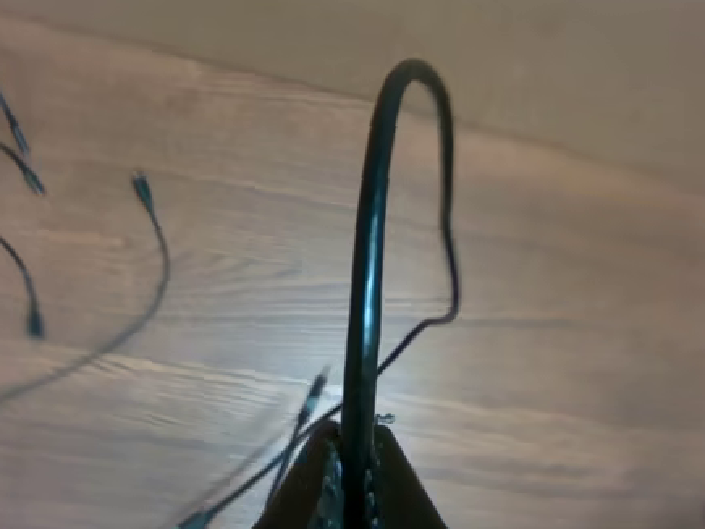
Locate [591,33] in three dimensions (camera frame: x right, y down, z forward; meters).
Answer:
(0.263, -0.255, 0.570)

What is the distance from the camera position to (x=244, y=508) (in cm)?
49.8

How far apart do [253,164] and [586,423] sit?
19.61 inches

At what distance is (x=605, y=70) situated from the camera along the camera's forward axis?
2.017ft

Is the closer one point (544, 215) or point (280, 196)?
point (280, 196)

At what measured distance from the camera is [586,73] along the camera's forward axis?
2.045 ft

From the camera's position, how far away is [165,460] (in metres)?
0.497

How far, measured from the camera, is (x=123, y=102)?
0.618 meters

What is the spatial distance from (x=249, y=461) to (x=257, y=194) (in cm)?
29.3

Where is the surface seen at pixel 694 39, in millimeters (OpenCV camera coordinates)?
(374, -246, 563)

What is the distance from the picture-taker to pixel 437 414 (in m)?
0.572

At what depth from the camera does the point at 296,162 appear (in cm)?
64.4

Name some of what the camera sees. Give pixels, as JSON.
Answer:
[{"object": "held cable", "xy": [366, 248]}]

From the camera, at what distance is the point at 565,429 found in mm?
601

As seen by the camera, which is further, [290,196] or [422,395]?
[290,196]

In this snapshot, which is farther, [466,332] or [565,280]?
[565,280]

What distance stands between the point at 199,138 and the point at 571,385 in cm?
53.2

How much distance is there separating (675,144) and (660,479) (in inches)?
17.46
